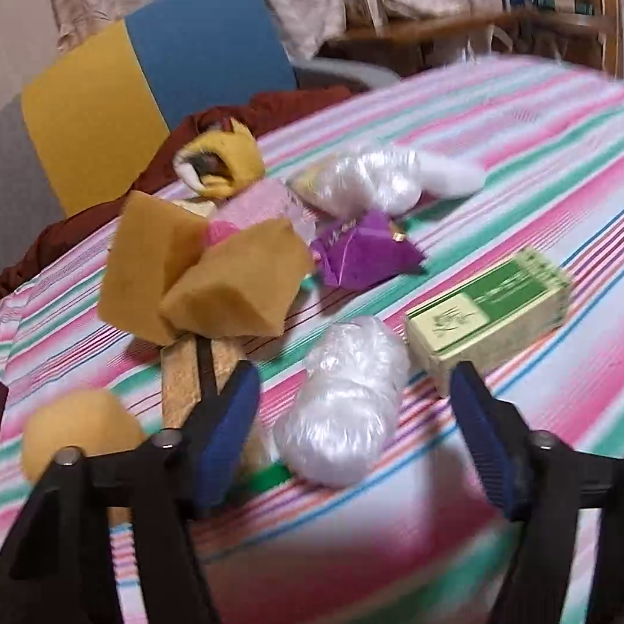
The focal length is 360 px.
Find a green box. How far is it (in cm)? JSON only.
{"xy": [485, 324], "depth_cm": 13.6}
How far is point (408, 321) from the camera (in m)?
0.148
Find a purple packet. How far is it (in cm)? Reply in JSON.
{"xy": [361, 253], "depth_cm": 19.3}
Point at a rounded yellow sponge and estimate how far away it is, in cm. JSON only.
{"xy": [78, 430], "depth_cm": 10.1}
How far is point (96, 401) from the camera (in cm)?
11.2
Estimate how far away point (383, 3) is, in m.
0.921
